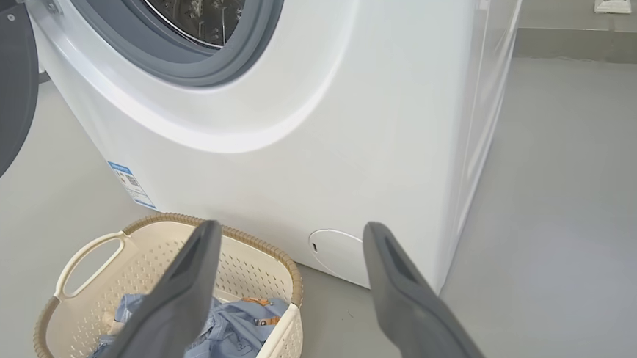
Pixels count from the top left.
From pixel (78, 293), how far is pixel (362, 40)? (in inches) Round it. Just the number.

17

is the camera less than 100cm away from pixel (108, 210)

yes

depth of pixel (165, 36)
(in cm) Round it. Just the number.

46

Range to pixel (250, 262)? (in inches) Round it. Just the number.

18

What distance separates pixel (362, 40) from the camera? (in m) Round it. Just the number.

0.27

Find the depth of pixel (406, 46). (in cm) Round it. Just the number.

26

